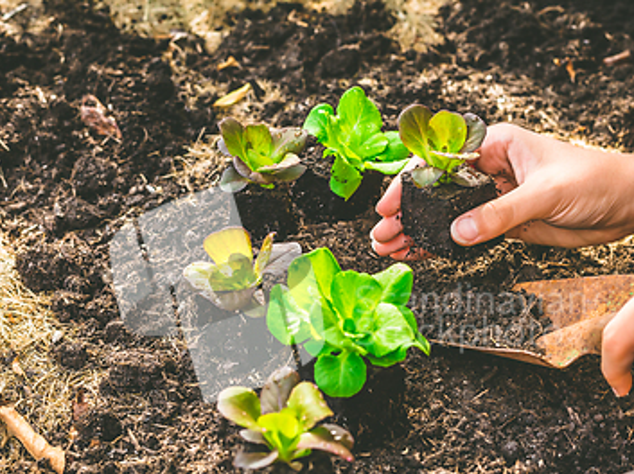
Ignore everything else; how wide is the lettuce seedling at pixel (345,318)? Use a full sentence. The estimated width of the lettuce seedling at pixel (345,318) is 9.7 centimeters.
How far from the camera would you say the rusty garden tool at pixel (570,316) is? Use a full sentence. The rusty garden tool at pixel (570,316) lies at roughly 45.8 centimeters from the camera.
